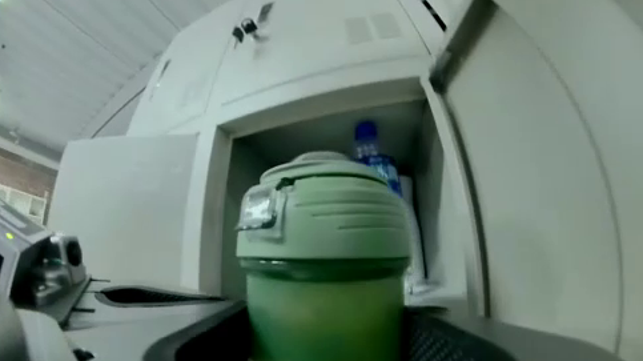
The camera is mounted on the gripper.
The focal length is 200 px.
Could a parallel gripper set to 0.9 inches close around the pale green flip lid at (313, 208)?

no

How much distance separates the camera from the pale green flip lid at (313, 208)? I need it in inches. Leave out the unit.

2.5

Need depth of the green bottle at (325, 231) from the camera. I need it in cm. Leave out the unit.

6.3

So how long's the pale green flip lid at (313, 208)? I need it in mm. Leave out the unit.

63

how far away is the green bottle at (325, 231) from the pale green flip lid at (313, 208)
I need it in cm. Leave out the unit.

0.8

